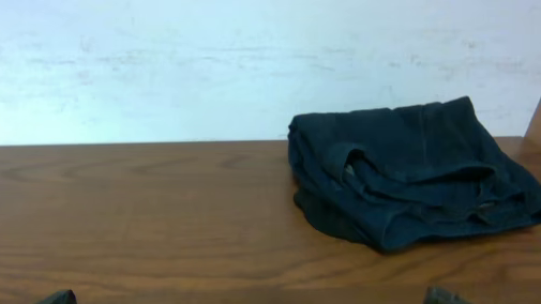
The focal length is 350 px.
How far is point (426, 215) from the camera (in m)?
0.351
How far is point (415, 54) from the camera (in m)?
0.557
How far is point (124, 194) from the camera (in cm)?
47.0
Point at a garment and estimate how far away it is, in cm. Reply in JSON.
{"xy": [407, 176], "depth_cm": 39.0}
